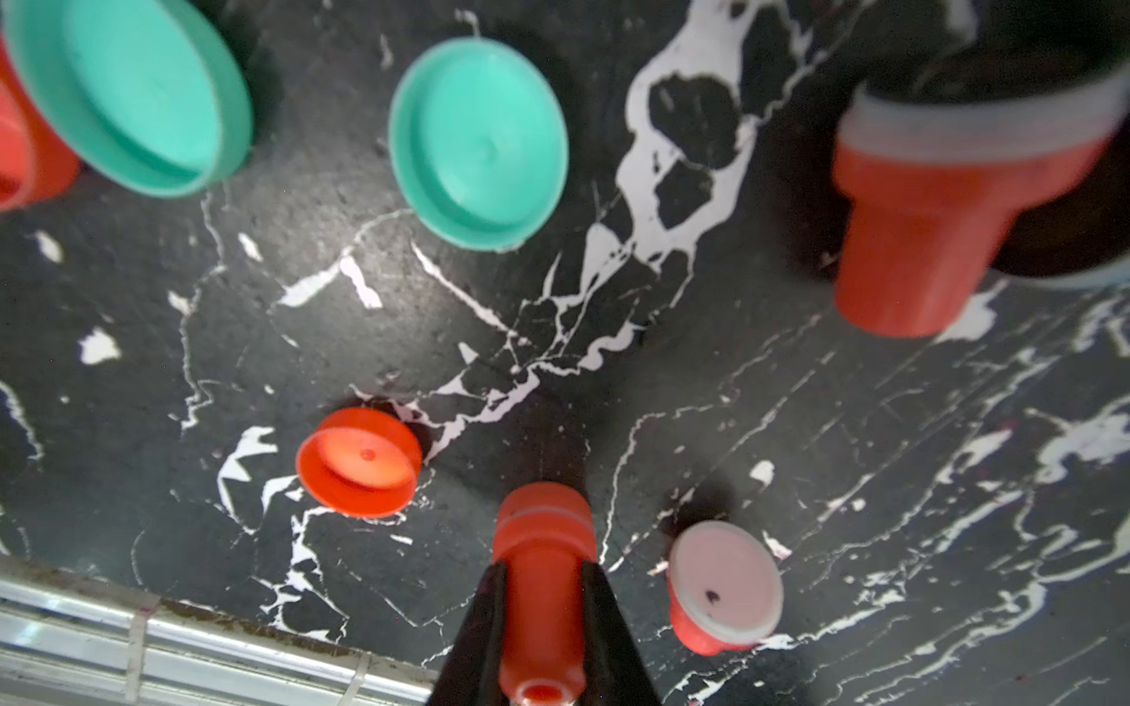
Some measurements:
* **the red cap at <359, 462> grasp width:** 24 millimeters
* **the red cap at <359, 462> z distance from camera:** 86 millimeters
